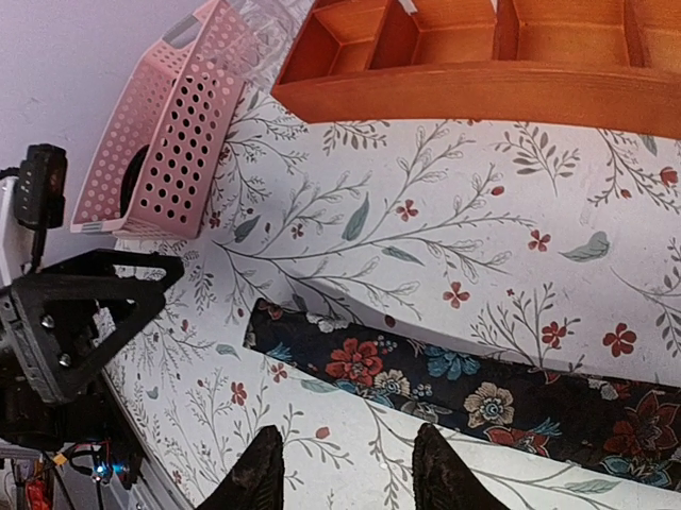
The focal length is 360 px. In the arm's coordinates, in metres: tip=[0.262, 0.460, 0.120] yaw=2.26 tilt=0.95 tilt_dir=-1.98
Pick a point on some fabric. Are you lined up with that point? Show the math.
Fabric: pixel (615, 427)
Where the gripper would land if lowered vertically: (447, 410)
Offset right in the image ≈ 0.083 m
Offset up in the image ≈ -0.019 m
Image right, in the arm's axes = (cos(yaw), sin(yaw)) = (cos(2.26), sin(2.26)) = (-0.636, 0.772)
Image up, in the arm's axes = (-sin(yaw), cos(yaw)) = (-0.772, -0.636)
Move = offset right × image right + offset up × image up = 0.083 × (-0.636, 0.772) + (-0.019) × (-0.772, -0.636) = (-0.038, 0.076) m
New position = tip + move = (0.262, 0.460) + (-0.038, 0.076) = (0.224, 0.536) m
Length of the move = √((-0.038)² + 0.076²) = 0.085 m
Lined up (within 0.02 m)? 0.085 ≥ 0.02, so no
